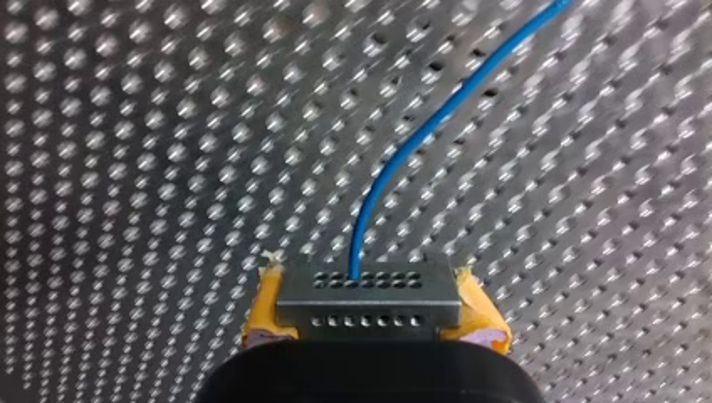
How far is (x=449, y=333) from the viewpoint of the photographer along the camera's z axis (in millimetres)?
112

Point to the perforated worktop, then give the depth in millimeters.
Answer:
(126, 168), 279 millimeters

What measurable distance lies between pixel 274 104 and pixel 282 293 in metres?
0.153

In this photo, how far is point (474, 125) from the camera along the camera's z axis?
239mm

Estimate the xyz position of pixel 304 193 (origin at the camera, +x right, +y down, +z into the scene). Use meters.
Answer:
(-0.029, -0.012, 0.273)

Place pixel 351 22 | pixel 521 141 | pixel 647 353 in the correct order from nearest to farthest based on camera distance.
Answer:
1. pixel 351 22
2. pixel 521 141
3. pixel 647 353

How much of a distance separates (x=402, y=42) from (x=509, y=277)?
0.146 meters

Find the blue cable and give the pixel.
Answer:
(402,153)

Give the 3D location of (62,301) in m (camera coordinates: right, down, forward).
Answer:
(-0.204, 0.059, 0.350)

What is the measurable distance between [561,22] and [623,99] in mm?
46

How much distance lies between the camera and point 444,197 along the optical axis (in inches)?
10.38

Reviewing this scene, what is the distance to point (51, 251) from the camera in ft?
1.061

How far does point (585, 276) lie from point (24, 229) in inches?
13.24

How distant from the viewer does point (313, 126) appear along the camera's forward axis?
0.820 ft

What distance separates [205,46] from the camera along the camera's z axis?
0.233m

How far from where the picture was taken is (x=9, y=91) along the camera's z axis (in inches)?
10.23

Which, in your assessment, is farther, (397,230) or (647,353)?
(647,353)

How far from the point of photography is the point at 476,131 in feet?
0.789

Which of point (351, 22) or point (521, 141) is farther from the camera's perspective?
point (521, 141)
